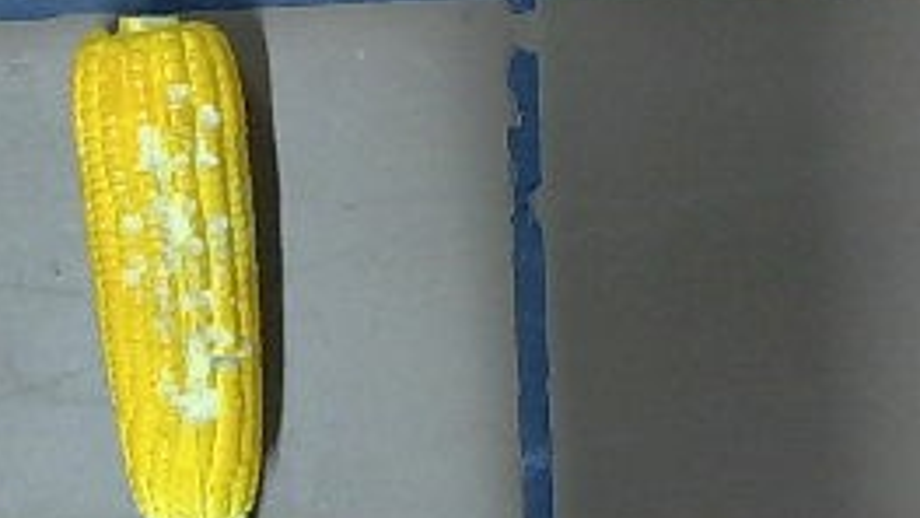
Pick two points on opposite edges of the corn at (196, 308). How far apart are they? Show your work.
Actual size ≈ 4.7 cm
Edges: (98, 320), (258, 302)
Size in pixels = √((258 − 98)² + (320 − 302)²) = 161 px
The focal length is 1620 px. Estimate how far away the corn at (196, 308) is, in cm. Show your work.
Distance from the camera = focal length × actual size / size in pixels = 1620 × 4.7 / 161 = 47.3 cm
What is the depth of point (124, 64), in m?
0.46
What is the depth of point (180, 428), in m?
0.48
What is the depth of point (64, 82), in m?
0.51
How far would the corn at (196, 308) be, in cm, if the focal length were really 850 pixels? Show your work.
Distance from the camera = focal length × actual size / size in pixels = 850 × 4.7 / 161 = 24.8 cm
